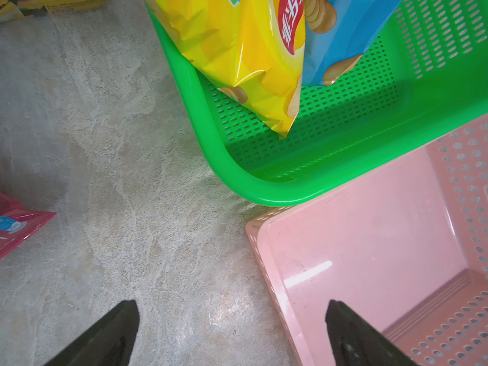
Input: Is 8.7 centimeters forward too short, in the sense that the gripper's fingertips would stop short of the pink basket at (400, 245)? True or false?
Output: True
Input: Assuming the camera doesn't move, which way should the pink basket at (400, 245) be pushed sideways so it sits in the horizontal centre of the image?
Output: Left
